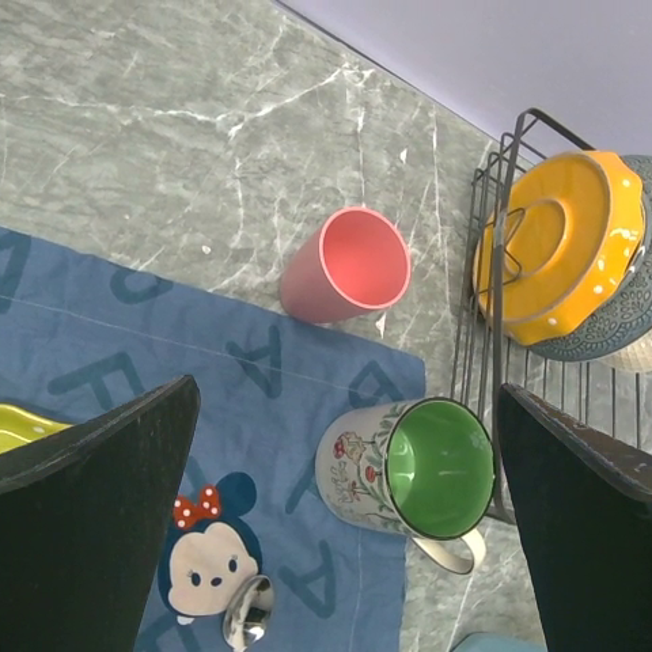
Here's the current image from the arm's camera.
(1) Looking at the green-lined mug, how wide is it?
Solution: 0.140 meters
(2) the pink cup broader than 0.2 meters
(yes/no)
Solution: No
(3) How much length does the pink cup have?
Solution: 0.107 meters
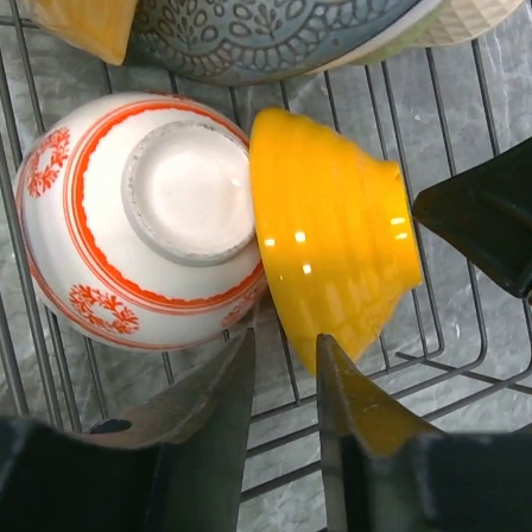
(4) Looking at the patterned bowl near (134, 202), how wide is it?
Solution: 0.081 meters
